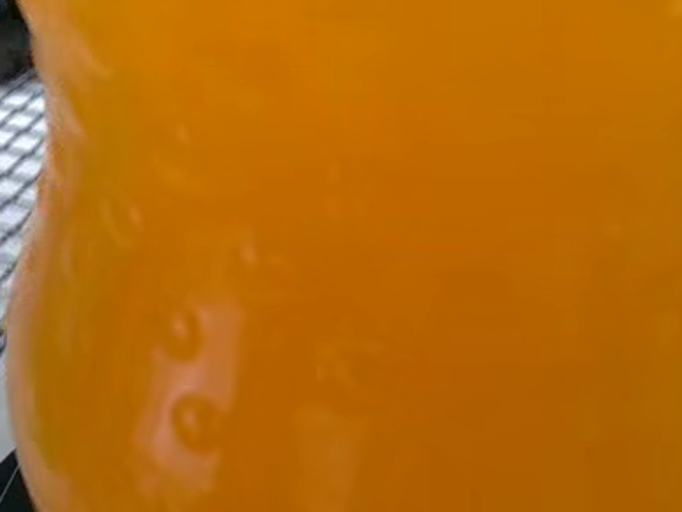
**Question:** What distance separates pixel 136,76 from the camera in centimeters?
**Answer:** approximately 7 centimetres

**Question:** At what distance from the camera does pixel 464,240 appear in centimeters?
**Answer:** approximately 5 centimetres

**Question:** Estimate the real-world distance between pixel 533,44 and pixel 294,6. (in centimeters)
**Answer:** approximately 2 centimetres

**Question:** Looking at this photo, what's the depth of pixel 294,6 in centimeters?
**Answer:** approximately 6 centimetres

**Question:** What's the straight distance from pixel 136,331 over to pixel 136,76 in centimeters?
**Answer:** approximately 3 centimetres

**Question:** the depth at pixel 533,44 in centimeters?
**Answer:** approximately 6 centimetres

